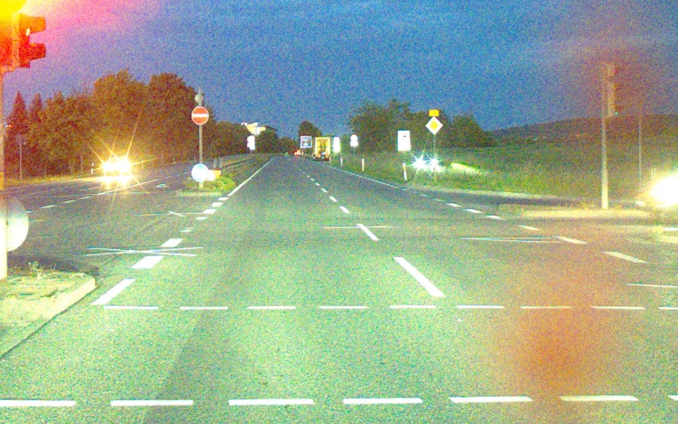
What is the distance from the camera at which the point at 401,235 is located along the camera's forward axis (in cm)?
1879

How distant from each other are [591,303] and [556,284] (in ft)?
4.58

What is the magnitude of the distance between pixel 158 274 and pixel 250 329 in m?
4.17

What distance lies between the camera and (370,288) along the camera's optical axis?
11242 millimetres

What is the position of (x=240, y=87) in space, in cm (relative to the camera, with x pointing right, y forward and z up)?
(-350, 3494, 424)

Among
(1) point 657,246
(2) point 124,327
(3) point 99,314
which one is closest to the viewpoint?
(2) point 124,327

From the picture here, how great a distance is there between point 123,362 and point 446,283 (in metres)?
5.33

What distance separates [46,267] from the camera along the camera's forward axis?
13.2 metres

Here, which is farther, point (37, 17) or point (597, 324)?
point (37, 17)

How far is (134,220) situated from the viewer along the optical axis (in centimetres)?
2244

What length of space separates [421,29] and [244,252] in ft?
104

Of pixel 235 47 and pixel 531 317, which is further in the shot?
pixel 235 47

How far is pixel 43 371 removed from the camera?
698 cm

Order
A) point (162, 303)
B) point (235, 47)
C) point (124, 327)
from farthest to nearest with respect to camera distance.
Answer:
point (235, 47)
point (162, 303)
point (124, 327)

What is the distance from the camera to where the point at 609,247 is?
17.1 meters

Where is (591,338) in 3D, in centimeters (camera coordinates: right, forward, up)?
(210, 840, -100)

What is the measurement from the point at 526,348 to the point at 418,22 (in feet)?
127

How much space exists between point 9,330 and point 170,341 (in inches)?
55.9

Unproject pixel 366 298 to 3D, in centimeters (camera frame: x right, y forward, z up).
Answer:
(29, 1053, -87)

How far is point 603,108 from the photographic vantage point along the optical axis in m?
26.0

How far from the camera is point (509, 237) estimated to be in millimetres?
18733

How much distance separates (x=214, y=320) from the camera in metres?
9.19
